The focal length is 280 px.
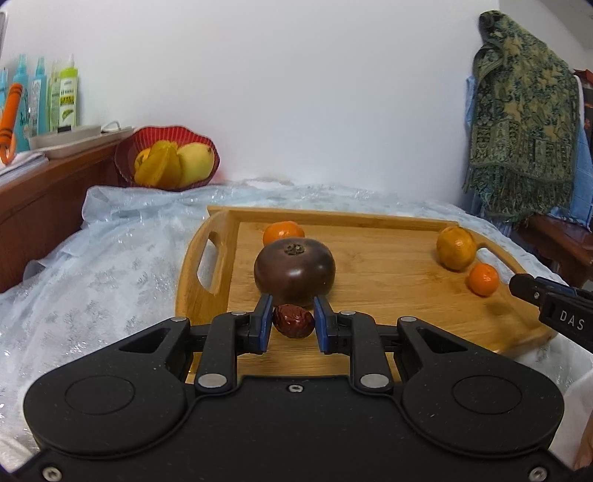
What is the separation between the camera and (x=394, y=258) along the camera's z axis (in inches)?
11.93

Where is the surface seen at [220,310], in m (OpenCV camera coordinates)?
(-0.056, 0.058, 0.198)

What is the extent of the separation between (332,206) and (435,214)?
0.764 feet

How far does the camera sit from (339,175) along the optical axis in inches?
27.45

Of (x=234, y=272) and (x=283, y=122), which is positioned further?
(x=283, y=122)

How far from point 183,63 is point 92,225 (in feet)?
1.501

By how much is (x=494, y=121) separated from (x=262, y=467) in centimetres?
87.2

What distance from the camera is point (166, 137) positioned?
0.537 meters

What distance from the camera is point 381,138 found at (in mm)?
664

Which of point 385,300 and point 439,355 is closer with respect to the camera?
point 439,355

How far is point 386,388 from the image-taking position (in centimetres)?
5.6

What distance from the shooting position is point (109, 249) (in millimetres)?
275

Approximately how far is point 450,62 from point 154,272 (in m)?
0.843

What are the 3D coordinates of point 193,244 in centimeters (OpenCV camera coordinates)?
(-8.6, 1.0, 22.4)

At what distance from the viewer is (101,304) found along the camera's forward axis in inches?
7.86

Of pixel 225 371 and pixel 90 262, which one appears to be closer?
pixel 225 371

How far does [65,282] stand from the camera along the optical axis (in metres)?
0.217

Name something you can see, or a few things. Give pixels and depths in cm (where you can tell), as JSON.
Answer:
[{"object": "wrinkled red date", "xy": [294, 321], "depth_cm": 12.9}, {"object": "red basket", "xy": [167, 158], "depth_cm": 40.9}, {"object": "small orange", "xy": [284, 233]}, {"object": "wooden tray", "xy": [389, 267], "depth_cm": 28.5}, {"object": "wooden shelf", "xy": [55, 210]}, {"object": "dark brown round fruit", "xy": [295, 271], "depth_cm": 19.9}]
